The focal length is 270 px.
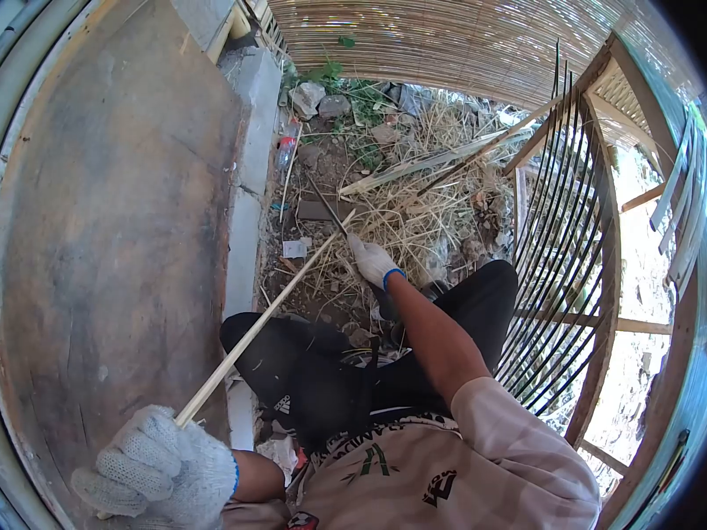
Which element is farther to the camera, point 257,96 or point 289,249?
point 289,249

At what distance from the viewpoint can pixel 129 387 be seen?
0.310 metres

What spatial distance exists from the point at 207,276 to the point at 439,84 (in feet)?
3.925

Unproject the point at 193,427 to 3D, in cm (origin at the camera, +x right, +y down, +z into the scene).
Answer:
(-11.7, 12.5, 15.2)

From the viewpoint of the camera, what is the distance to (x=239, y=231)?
748 millimetres

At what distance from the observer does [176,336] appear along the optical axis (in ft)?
1.557

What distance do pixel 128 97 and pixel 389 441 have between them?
2.438ft

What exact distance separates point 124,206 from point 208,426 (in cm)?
56.2

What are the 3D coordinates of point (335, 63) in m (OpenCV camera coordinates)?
(-0.047, -0.784, 0.843)

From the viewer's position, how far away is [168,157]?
423 millimetres

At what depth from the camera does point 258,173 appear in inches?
33.25

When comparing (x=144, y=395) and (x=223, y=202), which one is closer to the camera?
(x=144, y=395)

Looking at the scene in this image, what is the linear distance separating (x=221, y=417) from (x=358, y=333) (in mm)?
520

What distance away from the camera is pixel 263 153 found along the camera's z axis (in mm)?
865

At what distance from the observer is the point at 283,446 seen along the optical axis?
836mm

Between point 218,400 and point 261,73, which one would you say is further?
point 261,73

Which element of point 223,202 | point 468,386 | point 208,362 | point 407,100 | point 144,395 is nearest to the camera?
point 468,386

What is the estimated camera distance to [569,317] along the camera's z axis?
507 mm

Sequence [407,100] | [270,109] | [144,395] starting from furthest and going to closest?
[407,100] > [270,109] > [144,395]

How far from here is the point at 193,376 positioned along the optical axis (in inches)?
20.14

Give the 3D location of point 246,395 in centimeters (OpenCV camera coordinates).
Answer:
(-35.7, 45.6, 80.7)

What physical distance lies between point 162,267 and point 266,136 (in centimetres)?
63.8

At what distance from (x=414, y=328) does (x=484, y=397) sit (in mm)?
179
